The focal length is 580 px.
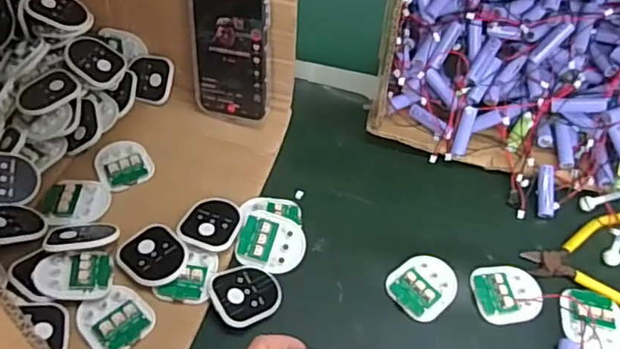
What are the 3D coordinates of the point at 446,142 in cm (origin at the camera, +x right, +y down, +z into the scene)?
(13.6, -3.2, 57.8)

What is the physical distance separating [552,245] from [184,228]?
333mm

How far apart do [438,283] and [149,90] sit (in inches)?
13.84

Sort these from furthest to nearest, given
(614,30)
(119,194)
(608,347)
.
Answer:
(614,30)
(119,194)
(608,347)

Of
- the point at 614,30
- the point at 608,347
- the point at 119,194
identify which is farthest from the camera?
the point at 614,30

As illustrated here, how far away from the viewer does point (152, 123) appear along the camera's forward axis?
0.587 metres

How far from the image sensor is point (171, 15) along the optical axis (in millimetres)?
580

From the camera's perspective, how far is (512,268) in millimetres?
511

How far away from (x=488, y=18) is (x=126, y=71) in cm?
38.2

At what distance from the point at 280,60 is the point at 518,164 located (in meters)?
0.258

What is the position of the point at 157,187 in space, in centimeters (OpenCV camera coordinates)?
(-14.2, 1.2, 53.6)

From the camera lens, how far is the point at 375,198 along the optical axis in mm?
563

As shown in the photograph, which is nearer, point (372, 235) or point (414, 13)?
point (372, 235)

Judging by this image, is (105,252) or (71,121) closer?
(105,252)

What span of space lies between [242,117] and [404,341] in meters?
0.266

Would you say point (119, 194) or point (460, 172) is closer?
point (119, 194)

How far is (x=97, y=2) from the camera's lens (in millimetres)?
598

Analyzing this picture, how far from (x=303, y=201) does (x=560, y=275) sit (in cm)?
23.8

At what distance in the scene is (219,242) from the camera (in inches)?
19.40

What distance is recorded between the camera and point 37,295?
0.447 meters

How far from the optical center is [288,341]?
39.6 cm

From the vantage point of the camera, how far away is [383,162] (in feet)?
1.933

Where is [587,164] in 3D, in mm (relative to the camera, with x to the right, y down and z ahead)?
(277, -10, 580)
